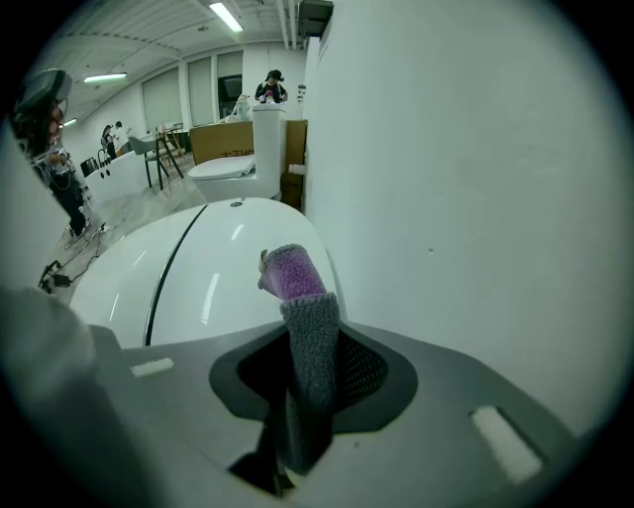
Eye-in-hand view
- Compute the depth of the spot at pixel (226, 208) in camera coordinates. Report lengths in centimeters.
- 23.6cm
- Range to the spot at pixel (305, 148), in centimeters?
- 91.0cm
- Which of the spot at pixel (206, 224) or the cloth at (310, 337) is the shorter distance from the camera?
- the cloth at (310, 337)
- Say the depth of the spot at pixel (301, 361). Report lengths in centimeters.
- 7.4cm
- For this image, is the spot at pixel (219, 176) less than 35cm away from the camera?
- no
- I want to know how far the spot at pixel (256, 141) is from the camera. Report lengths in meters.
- 0.554m
